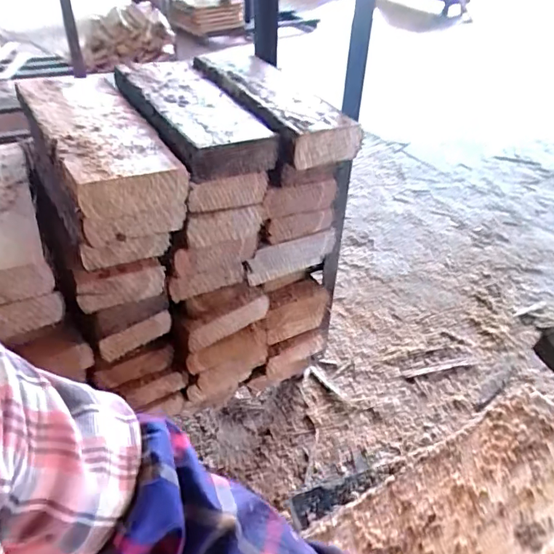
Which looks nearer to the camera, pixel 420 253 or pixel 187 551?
pixel 187 551

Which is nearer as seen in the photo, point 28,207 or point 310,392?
point 28,207

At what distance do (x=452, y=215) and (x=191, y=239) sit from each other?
2040mm

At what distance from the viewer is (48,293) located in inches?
35.29

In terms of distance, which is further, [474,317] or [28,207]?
[474,317]

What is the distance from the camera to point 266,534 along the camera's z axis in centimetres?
34.2

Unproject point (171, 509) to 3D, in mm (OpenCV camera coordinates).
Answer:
(-64, 142, 293)

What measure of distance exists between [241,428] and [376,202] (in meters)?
1.63

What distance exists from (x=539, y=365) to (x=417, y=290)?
55.6 centimetres

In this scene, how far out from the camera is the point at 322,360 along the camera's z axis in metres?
1.77

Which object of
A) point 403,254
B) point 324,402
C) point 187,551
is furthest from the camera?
point 403,254

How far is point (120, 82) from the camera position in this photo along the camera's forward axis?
1215 mm

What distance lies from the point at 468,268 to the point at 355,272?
0.56 meters

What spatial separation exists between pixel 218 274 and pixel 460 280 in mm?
1499

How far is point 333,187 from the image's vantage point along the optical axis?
1.08m

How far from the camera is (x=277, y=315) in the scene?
130.7cm

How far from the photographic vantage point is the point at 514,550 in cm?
50.2

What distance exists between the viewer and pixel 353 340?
1879mm

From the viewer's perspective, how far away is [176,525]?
0.29 m

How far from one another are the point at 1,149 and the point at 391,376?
4.621 feet

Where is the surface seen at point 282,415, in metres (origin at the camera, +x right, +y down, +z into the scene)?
(0.017, 0.460, 1.602)

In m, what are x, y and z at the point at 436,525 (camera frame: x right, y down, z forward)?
(0.171, 0.266, 0.516)

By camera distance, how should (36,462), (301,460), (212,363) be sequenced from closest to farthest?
(36,462) < (212,363) < (301,460)
